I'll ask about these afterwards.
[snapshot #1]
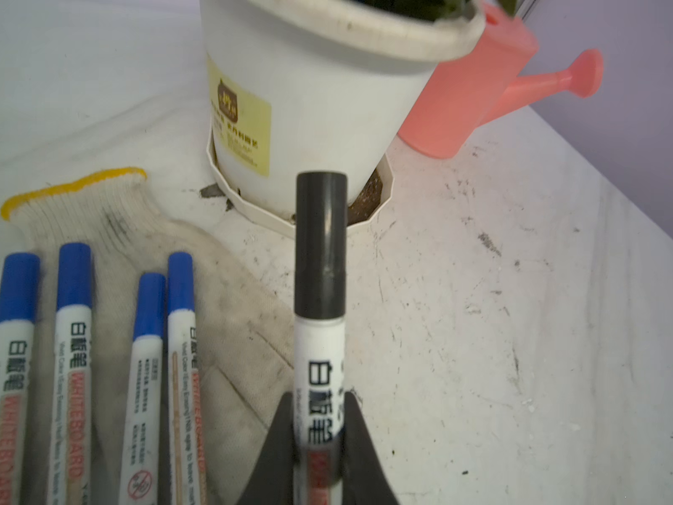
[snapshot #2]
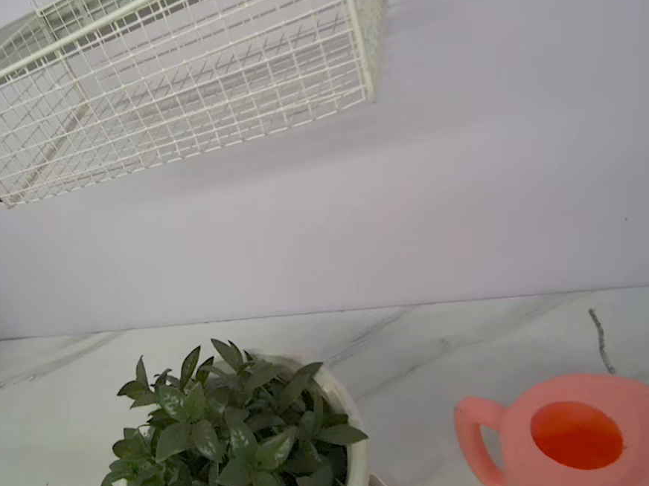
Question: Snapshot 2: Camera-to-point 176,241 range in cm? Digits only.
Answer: 55.3

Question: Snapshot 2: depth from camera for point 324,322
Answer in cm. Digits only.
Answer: 58.3

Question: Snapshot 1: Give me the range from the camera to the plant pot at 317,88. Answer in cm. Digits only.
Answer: 12.6

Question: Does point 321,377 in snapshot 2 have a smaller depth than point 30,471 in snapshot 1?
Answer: no

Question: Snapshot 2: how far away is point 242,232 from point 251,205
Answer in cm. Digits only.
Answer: 3.7

